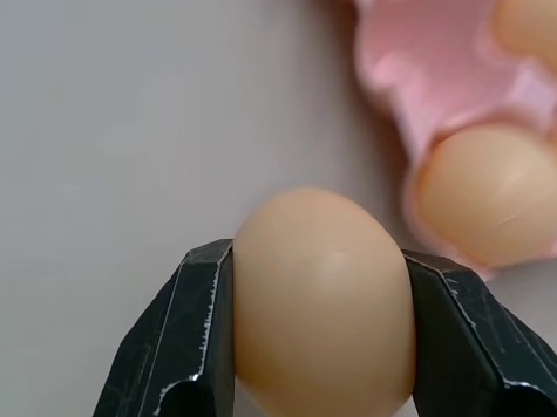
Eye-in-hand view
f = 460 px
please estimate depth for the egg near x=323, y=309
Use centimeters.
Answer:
7.8 cm
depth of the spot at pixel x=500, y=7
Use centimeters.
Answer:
14.8 cm
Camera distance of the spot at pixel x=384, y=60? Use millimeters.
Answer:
144 mm
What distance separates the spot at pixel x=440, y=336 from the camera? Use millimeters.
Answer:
73 mm
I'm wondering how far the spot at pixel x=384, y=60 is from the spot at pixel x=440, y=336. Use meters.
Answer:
0.097 m
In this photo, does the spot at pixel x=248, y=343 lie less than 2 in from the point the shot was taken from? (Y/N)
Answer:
N
